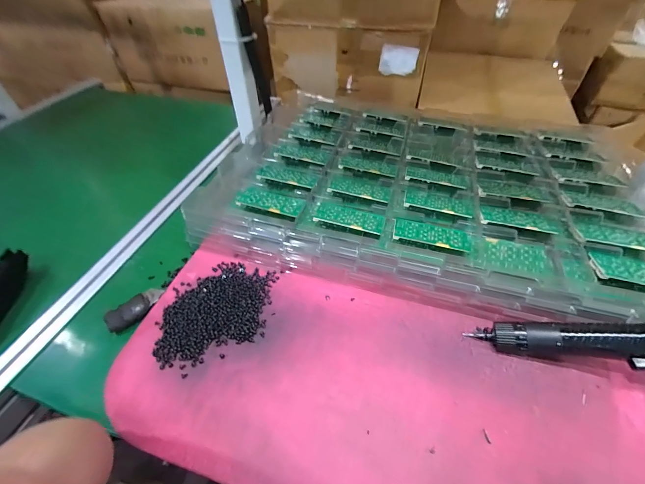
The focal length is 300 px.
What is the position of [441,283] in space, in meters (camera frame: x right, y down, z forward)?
(0.147, 0.052, 0.378)

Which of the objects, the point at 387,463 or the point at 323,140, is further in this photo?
the point at 323,140

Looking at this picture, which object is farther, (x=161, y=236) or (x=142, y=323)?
(x=161, y=236)

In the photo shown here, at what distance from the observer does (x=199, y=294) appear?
15.93 inches

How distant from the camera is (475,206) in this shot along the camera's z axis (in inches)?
17.17

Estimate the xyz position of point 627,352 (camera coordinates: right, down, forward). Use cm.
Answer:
(30.7, 11.2, 30.7)

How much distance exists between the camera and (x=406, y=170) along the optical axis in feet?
1.648

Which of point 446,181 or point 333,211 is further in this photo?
point 446,181

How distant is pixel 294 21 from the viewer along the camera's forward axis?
0.910 metres

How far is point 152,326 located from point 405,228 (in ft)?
1.145

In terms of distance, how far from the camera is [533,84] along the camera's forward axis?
1204 millimetres

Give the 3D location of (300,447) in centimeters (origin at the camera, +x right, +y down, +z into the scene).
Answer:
(-2.2, 20.3, 30.0)

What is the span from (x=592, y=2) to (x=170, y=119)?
7.064 ft

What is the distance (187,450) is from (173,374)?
3.26 inches

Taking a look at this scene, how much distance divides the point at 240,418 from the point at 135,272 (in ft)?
0.900

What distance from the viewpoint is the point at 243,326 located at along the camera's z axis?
0.379 meters

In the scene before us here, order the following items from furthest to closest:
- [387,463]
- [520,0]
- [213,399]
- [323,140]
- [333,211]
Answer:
[520,0], [323,140], [333,211], [213,399], [387,463]

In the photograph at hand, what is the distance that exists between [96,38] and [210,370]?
137.6 centimetres

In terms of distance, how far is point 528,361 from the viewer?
0.351 m

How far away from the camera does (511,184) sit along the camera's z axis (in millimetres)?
483

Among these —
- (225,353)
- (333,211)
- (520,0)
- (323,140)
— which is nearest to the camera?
(225,353)

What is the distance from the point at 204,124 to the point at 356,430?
1.539 meters

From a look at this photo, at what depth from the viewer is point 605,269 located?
35.5 centimetres
